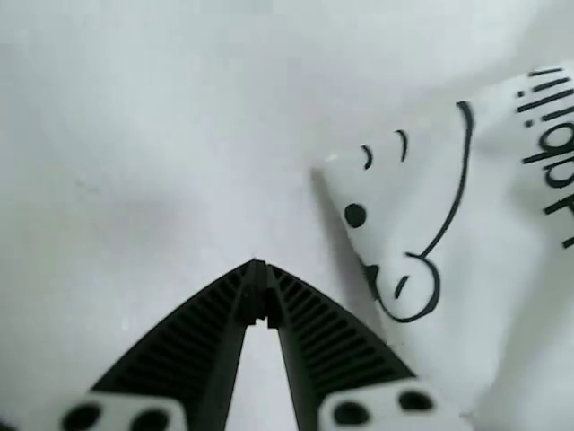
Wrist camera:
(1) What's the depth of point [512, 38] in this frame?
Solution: 17.2 centimetres from the camera.
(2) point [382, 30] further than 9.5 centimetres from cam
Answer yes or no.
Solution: yes
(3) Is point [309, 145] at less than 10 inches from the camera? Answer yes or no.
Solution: yes
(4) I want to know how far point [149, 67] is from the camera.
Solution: That's 18.7 centimetres.
